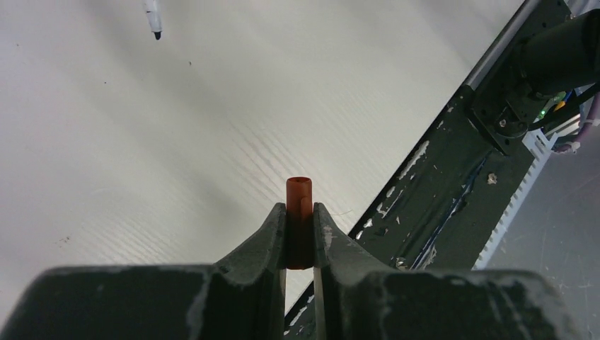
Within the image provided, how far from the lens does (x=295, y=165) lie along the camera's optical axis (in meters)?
0.23

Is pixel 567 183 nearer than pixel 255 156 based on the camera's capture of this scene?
No

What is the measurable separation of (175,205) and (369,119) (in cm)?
16.3

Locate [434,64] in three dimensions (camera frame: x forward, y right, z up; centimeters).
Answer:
(28.2, 12.0, 9.8)

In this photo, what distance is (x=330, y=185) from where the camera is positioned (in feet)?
0.79

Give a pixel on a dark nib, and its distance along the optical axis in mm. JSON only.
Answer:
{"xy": [158, 36], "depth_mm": 200}

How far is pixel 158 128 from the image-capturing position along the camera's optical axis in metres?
0.20

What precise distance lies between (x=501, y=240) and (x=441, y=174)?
97 mm

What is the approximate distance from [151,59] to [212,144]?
68 millimetres

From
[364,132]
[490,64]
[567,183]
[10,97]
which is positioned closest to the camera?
[10,97]

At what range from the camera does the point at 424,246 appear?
0.872ft

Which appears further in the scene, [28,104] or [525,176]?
[525,176]

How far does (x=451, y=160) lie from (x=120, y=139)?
0.27 m

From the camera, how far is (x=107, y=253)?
18.7 centimetres

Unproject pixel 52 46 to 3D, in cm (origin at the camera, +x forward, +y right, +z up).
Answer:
(18.3, -15.3, 7.5)

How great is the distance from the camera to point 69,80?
0.18 metres

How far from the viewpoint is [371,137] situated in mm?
255

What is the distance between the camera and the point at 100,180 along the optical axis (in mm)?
188
